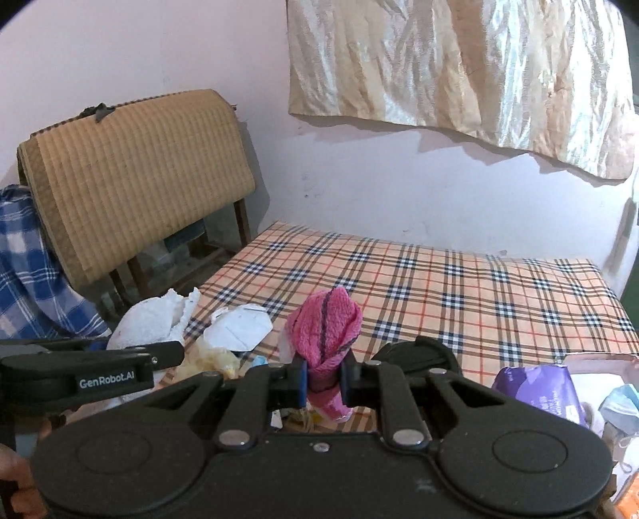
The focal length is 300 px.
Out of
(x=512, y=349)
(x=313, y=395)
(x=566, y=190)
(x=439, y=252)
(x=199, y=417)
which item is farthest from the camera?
(x=566, y=190)

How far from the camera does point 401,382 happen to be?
8.3 centimetres

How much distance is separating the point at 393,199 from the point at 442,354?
893mm

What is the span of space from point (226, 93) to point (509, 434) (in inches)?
53.66

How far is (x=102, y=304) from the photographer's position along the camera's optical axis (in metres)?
1.117

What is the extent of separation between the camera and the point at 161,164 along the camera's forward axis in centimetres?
74.9

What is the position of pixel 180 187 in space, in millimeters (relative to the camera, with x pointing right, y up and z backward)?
(-432, 286, -818)

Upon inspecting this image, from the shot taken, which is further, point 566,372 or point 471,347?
point 471,347

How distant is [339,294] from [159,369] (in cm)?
12.2

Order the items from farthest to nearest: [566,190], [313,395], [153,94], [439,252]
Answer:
1. [153,94]
2. [566,190]
3. [439,252]
4. [313,395]

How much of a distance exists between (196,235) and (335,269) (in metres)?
0.624

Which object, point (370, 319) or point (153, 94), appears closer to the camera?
point (370, 319)

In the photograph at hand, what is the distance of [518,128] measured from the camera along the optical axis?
69.2 cm

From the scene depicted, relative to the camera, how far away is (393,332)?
432 mm

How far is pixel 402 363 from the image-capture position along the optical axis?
23.6cm

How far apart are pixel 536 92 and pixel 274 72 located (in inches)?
36.51

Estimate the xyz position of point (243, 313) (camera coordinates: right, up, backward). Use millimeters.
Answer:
(-115, -49, -431)

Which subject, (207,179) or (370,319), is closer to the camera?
(370,319)

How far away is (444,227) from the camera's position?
101.1cm

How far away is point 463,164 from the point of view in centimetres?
86.3

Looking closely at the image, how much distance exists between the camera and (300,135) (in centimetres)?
104.5

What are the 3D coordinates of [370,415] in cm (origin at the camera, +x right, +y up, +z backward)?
(5.8, -15.8, -32.2)

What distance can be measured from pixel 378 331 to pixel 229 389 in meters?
0.371
